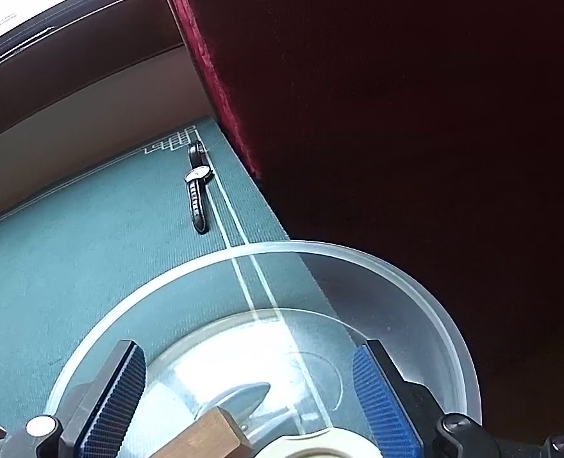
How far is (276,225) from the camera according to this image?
0.321m

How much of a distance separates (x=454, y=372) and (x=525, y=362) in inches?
30.69

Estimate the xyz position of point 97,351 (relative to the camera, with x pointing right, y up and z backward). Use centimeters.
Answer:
(-11.4, -7.7, -21.8)

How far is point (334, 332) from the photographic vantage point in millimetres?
222

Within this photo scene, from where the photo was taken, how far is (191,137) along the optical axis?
544 millimetres

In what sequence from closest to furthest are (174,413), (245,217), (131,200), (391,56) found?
(174,413), (245,217), (391,56), (131,200)

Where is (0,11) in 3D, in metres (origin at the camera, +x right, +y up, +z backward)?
(-0.534, 0.434, -0.535)

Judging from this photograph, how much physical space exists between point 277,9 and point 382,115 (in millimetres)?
164

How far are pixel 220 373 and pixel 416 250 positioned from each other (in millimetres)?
381

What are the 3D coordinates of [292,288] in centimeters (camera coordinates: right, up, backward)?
(0.7, -3.9, -25.9)

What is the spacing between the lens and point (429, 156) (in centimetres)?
46.1

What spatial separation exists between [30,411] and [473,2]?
60.1 centimetres

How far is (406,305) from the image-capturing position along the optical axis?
191 mm

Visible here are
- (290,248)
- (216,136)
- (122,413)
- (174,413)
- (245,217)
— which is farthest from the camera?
(216,136)

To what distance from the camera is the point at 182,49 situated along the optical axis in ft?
1.863

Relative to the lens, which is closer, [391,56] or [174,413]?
[174,413]

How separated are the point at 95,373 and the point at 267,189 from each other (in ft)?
0.904

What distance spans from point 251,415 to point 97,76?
1.858ft

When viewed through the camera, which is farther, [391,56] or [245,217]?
[391,56]

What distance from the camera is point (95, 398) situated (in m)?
0.079

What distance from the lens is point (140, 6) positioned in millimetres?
516

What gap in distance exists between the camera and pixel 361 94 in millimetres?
404

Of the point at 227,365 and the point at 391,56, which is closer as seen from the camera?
the point at 227,365
